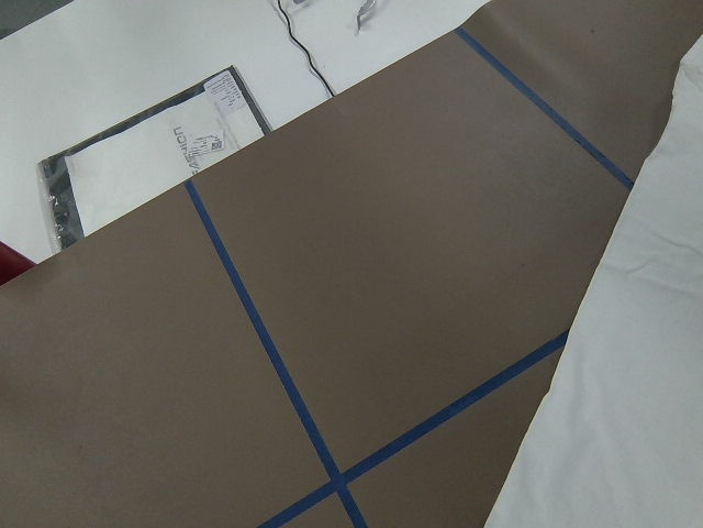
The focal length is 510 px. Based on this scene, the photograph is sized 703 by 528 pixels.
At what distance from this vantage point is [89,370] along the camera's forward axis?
53.9 cm

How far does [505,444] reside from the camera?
438mm

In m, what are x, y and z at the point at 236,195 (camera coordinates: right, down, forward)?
(-0.137, -0.085, 0.607)

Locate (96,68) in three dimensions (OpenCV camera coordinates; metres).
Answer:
(-0.470, -0.364, 0.936)

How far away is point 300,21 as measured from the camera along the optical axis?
2.913 feet

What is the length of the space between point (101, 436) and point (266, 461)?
174 mm

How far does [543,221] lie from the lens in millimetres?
523

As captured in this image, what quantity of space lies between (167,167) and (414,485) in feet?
1.974

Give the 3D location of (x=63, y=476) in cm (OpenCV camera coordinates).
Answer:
(-27.9, 20.3, 49.2)

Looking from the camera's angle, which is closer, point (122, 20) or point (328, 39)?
point (328, 39)

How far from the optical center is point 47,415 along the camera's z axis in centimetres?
52.4

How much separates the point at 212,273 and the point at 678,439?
466 mm

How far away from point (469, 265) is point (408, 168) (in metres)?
0.139

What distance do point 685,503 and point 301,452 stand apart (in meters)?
0.315

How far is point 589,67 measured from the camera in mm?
601

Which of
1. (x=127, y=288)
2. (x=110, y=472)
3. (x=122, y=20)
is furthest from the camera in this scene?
(x=122, y=20)

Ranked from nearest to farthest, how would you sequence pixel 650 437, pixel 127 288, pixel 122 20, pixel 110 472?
pixel 650 437, pixel 110 472, pixel 127 288, pixel 122 20

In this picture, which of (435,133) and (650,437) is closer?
(650,437)

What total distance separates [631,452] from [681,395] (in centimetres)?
6.7

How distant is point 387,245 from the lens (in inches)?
21.38

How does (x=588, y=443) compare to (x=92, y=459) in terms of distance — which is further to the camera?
(x=92, y=459)

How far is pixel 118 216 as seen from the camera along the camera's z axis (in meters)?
0.772

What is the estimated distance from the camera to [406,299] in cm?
51.2
